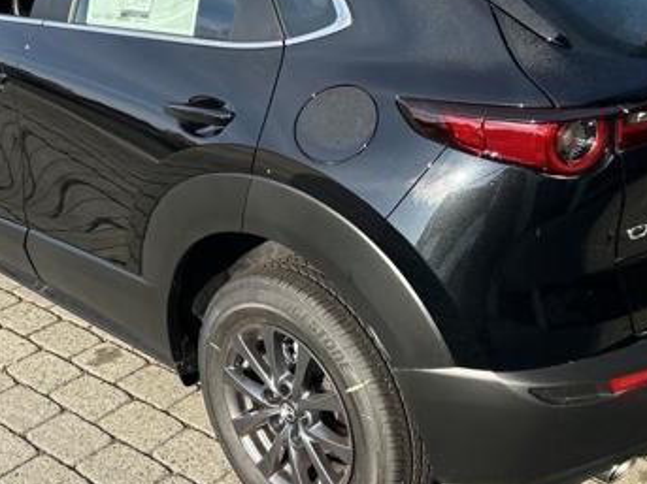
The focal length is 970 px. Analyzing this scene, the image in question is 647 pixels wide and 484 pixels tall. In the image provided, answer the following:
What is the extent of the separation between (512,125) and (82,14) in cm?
156

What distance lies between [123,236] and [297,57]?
2.87ft

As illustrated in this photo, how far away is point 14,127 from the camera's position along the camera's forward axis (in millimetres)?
3188

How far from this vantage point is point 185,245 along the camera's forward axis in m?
2.66

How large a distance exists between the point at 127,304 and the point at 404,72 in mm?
1256

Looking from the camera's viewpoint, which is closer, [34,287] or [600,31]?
[600,31]

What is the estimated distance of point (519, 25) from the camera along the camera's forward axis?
2093mm

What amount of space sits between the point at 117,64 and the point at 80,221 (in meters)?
0.55

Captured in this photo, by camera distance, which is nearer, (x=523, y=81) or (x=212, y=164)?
(x=523, y=81)

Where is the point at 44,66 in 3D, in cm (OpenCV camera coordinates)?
(-87, -55, 300)

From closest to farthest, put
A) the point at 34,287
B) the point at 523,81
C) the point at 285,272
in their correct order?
the point at 523,81, the point at 285,272, the point at 34,287

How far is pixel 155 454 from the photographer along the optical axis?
306 centimetres

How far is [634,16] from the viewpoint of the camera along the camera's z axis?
2255mm

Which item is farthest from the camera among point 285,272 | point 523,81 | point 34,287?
point 34,287

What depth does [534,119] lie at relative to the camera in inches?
77.6

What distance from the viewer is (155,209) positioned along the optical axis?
2715 millimetres

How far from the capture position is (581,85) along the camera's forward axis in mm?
2013

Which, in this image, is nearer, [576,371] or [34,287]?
[576,371]

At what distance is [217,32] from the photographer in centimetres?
256

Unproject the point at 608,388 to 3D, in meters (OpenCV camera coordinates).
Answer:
(0.62, 0.32, 2.11)

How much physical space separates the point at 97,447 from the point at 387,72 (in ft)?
5.36

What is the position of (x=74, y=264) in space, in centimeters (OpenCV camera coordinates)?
(-79, 7, 311)

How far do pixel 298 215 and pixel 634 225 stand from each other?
762 mm
